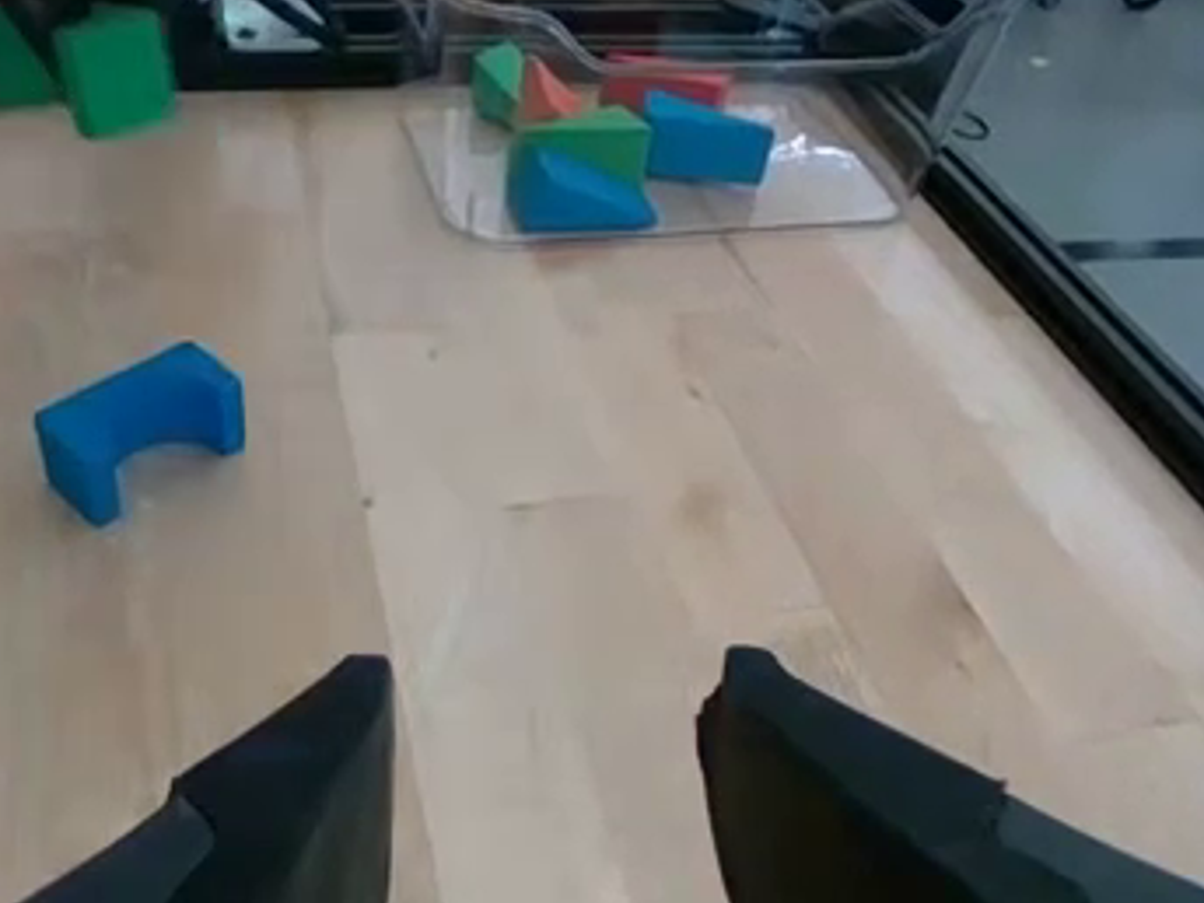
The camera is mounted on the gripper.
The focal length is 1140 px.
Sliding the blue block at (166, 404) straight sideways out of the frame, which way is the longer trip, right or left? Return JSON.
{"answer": "right"}
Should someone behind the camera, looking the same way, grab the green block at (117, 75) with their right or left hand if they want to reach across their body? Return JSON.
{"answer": "right"}
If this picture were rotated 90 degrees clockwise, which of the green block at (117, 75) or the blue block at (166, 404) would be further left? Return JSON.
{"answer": "the blue block"}
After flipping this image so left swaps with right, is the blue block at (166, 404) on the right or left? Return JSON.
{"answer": "right"}
